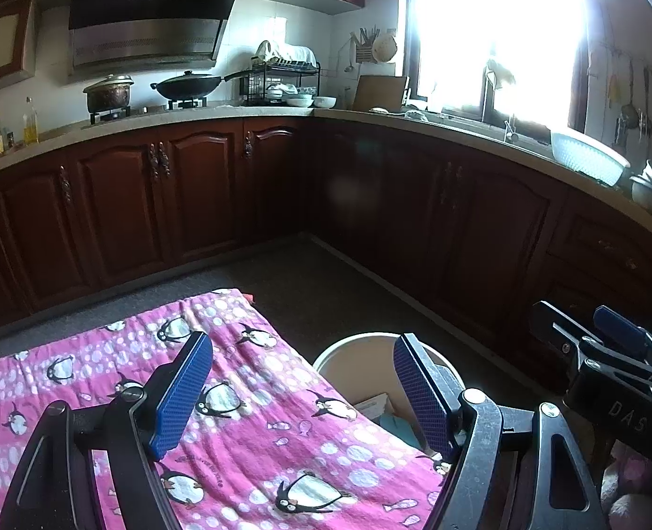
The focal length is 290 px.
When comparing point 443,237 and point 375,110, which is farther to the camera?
point 375,110

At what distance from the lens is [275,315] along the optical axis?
1196mm

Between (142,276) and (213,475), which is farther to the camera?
(142,276)

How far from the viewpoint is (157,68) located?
45.11 inches

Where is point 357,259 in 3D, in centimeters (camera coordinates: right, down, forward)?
(16.3, -2.9, 148.5)

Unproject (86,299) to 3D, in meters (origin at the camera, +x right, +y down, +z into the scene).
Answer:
(-1.091, 0.159, 0.995)

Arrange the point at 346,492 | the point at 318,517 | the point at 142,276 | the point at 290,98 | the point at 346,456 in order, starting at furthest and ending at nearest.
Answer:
the point at 290,98 > the point at 142,276 > the point at 346,456 > the point at 346,492 > the point at 318,517

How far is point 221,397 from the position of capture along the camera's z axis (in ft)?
0.937

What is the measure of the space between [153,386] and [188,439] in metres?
0.226

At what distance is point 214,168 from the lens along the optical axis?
3.906 ft

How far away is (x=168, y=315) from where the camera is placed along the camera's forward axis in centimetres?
38.4

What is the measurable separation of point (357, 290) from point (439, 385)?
4.272ft

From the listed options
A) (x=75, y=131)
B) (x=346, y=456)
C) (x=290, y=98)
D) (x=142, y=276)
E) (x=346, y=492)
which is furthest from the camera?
(x=290, y=98)

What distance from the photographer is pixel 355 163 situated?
1.293 metres

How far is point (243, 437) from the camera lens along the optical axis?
247 millimetres

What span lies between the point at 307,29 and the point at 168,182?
157.2 cm

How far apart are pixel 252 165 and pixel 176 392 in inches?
54.01

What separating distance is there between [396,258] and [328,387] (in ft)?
3.374

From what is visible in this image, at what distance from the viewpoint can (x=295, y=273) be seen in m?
1.467

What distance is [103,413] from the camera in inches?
2.36

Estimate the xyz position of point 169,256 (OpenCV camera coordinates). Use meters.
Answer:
(-0.735, -0.039, 1.231)

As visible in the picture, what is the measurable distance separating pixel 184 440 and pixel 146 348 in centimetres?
15.1

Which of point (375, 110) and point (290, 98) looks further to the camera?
point (290, 98)
